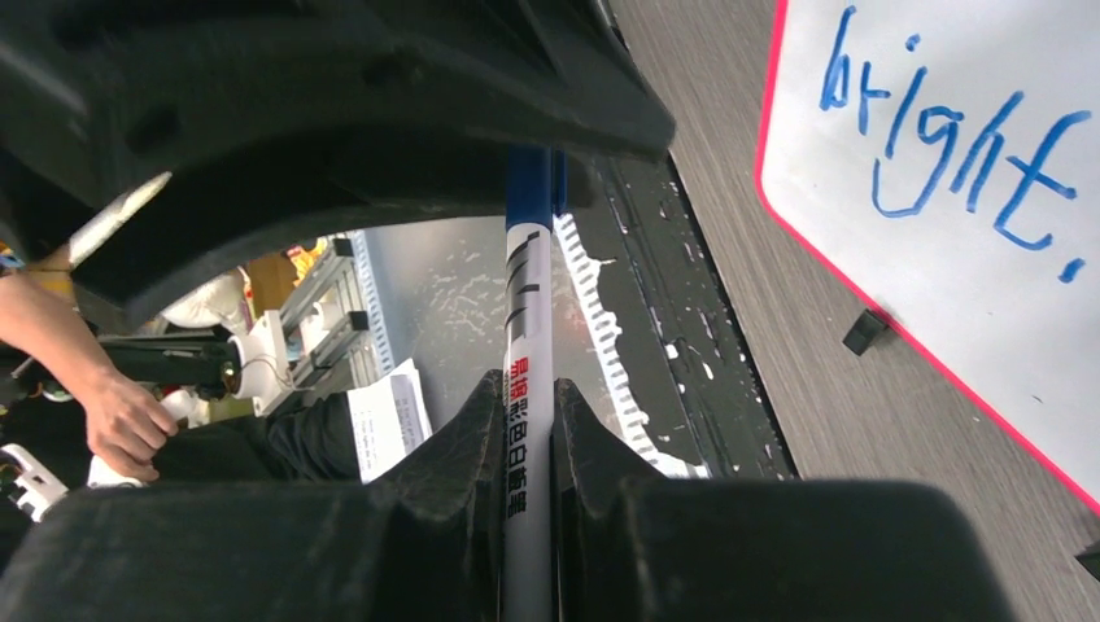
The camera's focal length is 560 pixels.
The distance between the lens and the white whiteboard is 22.2 cm.
